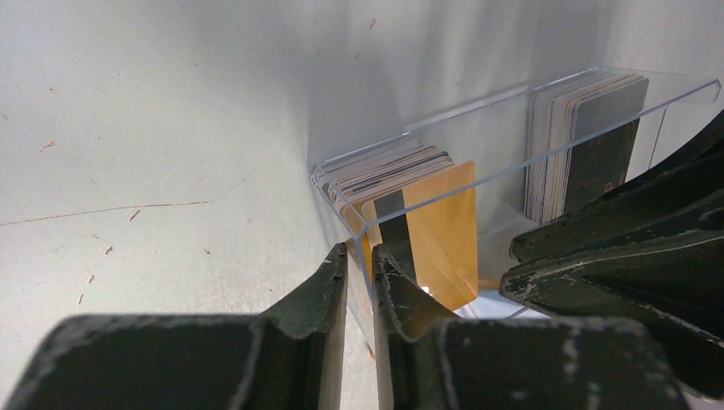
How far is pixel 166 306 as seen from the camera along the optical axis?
7.02 inches

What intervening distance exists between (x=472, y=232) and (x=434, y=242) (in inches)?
0.84

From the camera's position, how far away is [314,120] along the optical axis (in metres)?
0.167

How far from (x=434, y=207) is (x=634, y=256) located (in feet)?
0.249

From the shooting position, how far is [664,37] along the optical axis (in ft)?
0.785

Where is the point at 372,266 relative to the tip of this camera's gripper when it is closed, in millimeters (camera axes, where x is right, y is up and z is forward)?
(4, -2, -22)

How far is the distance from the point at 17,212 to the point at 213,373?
15.7 centimetres

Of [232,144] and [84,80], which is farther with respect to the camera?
[232,144]

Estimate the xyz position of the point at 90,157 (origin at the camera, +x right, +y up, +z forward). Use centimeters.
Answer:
(-10.4, 1.8, 13.8)

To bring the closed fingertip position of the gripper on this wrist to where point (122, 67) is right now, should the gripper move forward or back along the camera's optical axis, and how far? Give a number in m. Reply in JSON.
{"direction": "back", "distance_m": 0.020}

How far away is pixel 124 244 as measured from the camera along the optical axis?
0.157 meters

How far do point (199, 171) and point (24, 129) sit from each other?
57 mm

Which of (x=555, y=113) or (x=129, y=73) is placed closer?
(x=129, y=73)

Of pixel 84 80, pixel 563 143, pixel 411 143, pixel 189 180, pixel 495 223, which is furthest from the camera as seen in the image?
pixel 495 223

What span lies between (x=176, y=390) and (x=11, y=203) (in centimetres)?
15.5

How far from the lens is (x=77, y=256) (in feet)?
0.497

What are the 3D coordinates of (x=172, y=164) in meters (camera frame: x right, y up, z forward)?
(-0.079, 0.017, 0.151)

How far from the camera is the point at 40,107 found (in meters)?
0.125

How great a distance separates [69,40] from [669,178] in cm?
22.7

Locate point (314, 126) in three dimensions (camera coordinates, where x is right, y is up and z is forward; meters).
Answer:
(-0.023, 0.036, 0.168)

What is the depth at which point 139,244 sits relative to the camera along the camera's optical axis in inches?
6.30

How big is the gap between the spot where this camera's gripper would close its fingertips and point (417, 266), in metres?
0.038

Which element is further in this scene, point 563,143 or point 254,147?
point 563,143

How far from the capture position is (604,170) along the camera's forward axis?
0.218 meters

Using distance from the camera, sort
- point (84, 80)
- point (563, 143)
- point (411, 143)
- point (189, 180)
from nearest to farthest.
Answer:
point (84, 80)
point (189, 180)
point (411, 143)
point (563, 143)

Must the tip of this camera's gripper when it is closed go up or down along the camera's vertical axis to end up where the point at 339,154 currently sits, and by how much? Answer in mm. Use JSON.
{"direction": "up", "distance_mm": 44}

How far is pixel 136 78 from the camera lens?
0.132m
